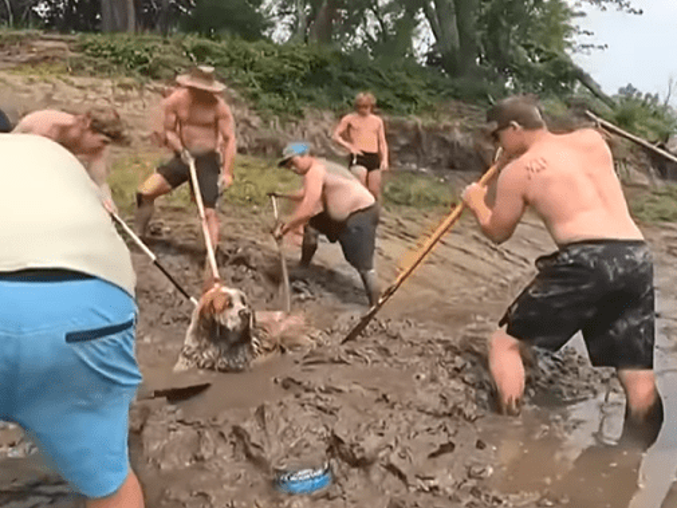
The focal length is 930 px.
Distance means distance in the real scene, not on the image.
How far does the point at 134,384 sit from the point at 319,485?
166 centimetres

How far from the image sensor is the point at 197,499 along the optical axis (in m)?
3.70

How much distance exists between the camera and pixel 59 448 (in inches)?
89.3

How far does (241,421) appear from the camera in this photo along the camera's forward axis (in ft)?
14.1

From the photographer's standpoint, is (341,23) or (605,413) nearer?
(605,413)

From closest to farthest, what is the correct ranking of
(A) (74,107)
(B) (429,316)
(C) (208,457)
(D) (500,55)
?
(C) (208,457) → (B) (429,316) → (A) (74,107) → (D) (500,55)

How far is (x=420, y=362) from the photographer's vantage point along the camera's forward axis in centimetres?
530

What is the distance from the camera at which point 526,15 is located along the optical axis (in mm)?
18994

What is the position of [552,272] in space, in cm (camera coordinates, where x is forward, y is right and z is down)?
(477, 108, 10)

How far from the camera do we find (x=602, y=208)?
4776 mm

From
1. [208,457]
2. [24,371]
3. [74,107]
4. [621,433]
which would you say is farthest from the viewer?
[74,107]

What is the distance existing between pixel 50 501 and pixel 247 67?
1227 cm

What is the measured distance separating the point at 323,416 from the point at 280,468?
0.47 metres

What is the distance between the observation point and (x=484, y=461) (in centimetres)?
426

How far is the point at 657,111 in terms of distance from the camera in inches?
825

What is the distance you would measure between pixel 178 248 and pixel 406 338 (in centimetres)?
263

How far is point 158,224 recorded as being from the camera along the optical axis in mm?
8322

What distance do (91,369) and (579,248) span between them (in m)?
3.10

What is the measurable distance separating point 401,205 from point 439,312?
401cm

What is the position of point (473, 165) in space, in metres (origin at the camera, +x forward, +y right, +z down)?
(15.51, 2.23, -1.46)

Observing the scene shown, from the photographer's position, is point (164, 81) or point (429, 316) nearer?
point (429, 316)

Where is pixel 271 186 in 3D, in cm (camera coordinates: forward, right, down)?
(1043, -75, -75)

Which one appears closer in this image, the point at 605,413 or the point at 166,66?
the point at 605,413
